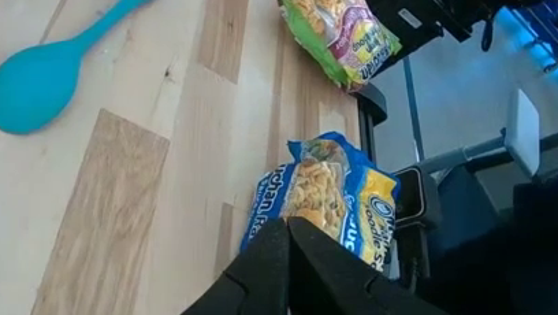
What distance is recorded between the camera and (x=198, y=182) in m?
0.276

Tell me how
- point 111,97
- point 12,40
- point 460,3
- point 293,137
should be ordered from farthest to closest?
point 460,3 → point 293,137 → point 111,97 → point 12,40

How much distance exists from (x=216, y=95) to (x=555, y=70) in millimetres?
5807

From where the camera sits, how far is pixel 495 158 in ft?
3.965

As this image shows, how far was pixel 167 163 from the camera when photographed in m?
0.266

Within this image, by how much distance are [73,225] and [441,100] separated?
118.82 inches

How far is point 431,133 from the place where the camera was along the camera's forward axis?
2661 mm

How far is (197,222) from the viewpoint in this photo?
0.864 ft

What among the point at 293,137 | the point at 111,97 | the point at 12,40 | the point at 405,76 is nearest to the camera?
the point at 12,40

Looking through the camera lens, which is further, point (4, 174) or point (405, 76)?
point (405, 76)

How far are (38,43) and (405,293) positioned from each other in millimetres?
246

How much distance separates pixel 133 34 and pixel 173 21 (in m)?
0.041

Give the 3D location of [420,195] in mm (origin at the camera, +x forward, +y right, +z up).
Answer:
(351, 109, -29)

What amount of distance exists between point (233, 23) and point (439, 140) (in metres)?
2.526

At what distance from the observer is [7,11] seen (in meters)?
0.235

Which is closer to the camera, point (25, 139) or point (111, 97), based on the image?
point (25, 139)

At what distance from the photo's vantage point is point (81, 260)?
0.686 feet

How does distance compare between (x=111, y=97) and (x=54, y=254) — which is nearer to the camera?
(x=54, y=254)

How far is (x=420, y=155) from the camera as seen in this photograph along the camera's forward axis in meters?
2.459

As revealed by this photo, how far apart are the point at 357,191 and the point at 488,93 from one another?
3760mm

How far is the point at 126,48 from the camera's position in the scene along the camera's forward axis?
28.1 centimetres

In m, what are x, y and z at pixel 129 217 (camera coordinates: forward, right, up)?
(0.235, -0.081, -0.032)

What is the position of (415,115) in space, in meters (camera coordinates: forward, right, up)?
(2.618, 0.782, 0.241)
